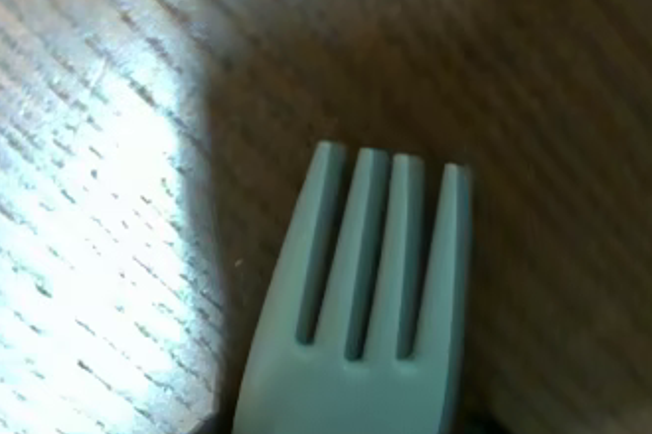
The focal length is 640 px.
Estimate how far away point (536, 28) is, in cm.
7.0
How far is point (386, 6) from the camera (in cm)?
7.0
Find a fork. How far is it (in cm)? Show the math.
Location: (348, 383)
Edge pixels: (252, 348), (456, 388)
Size in pixels = sqrt((456 - 252)**2 + (388 - 348)**2) = 208 px
Actual size ~ 2.5 cm
Distance = focal length * actual size / size in pixels = 640 * 2.5 / 208 = 7.7 cm
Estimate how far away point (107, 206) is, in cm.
8.0
